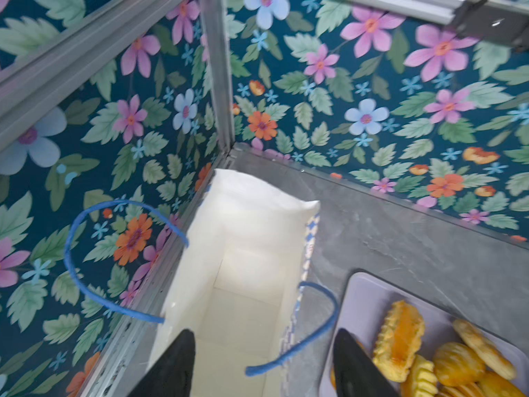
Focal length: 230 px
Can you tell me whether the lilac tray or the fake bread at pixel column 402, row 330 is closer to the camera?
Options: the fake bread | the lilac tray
the fake bread
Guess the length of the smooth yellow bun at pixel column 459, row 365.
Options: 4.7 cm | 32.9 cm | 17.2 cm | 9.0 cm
9.0 cm
